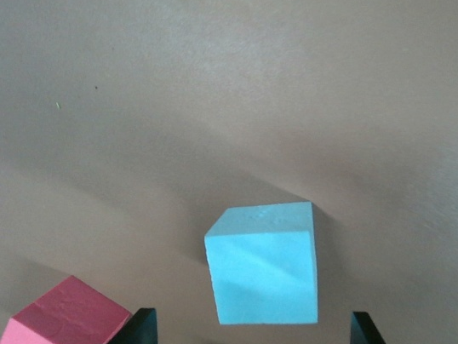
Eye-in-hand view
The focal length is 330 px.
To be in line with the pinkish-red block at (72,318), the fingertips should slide 0.141 meters to the left.
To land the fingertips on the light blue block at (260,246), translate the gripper 0.002 meters to the right, 0.036 meters up and 0.025 meters forward.
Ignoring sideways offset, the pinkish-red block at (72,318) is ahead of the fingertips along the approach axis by 0.078 meters.
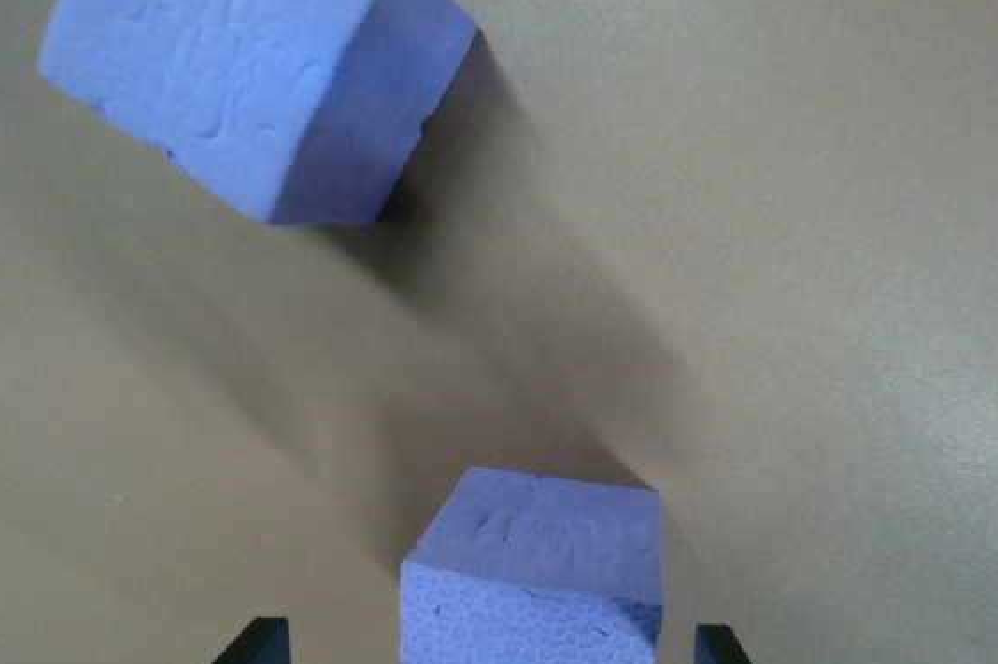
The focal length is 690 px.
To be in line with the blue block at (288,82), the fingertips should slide 0.038 meters to the left.
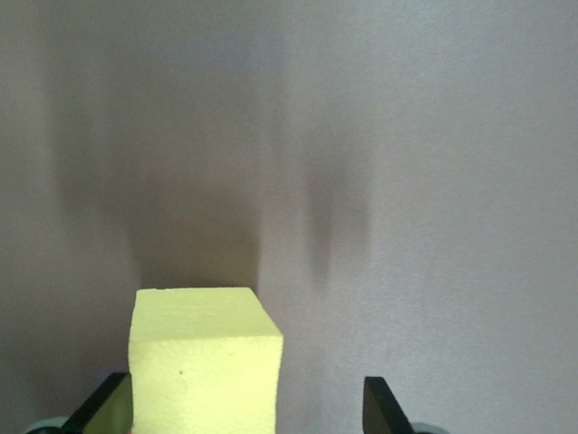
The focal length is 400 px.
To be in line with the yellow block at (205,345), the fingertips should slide 0.014 meters to the left.
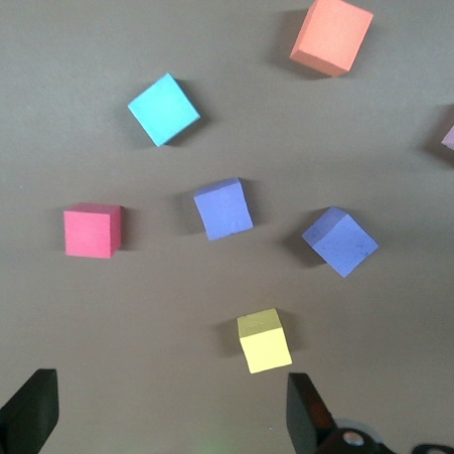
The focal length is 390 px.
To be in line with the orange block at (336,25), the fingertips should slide 0.160 meters to the right.
